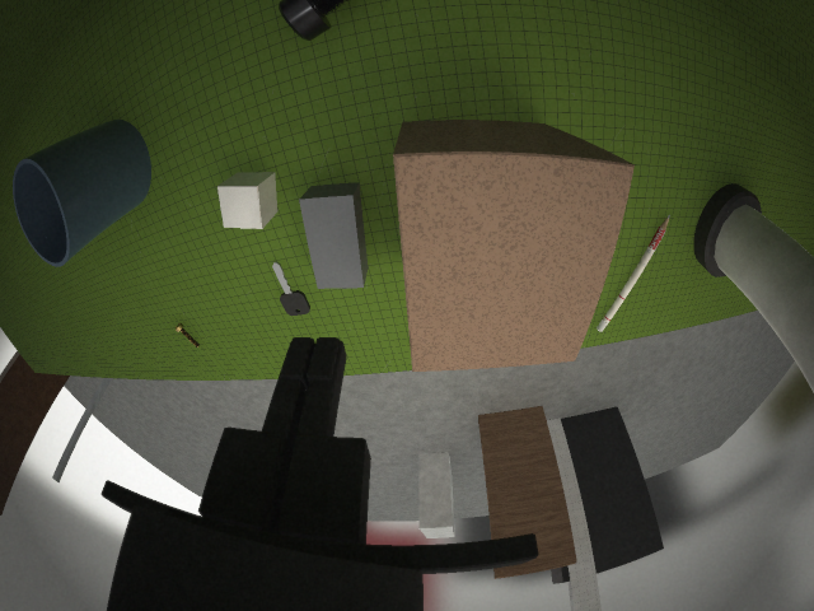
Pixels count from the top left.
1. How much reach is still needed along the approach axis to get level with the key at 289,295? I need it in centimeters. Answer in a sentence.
The fingertips would draw even with the key at 289,295 after a forward move of 12.2 cm.
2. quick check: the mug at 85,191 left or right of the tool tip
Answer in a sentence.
To bring the tool in line with the mug at 85,191, nudge it left.
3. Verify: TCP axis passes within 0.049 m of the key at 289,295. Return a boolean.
False
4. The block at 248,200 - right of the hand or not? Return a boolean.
False
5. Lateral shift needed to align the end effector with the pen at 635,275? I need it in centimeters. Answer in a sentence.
The lateral offset of the pen at 635,275 from the gripper fingertips is 22.3 cm right.
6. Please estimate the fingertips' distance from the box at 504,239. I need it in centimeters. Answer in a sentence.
From the fingertips, the distance to the box at 504,239 comes to 7.6 cm.
